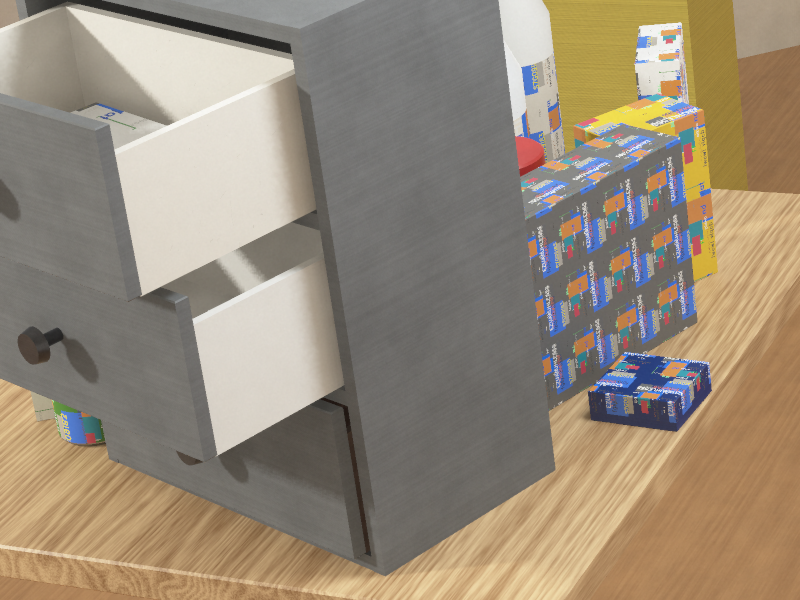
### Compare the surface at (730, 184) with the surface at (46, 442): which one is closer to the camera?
The surface at (46, 442) is closest.

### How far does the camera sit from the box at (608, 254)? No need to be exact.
That's 2.1 m.

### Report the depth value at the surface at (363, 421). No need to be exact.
About 1.9 m from the camera.

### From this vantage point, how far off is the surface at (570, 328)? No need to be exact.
The surface at (570, 328) sits about 2.1 m away.

